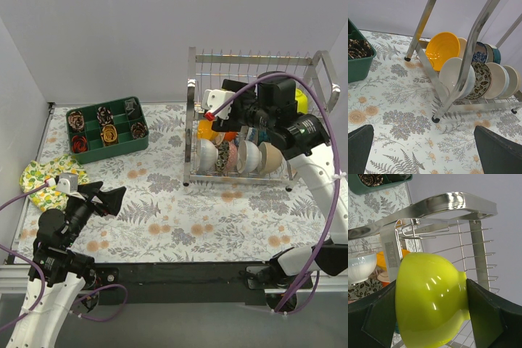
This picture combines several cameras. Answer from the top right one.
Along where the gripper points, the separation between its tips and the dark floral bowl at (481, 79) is 11.9 inches.
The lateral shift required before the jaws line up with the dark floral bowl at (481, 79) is 6.2 inches to the right.
